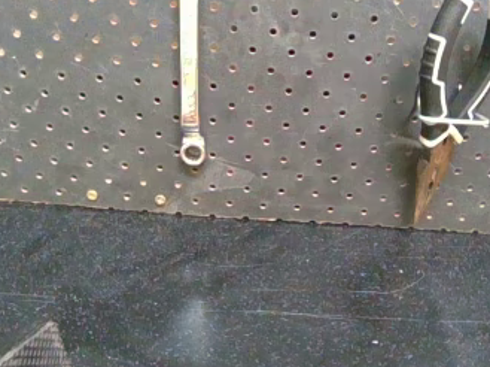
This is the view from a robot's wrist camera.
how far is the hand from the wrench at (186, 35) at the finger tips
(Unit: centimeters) Approximately 25.7 centimeters
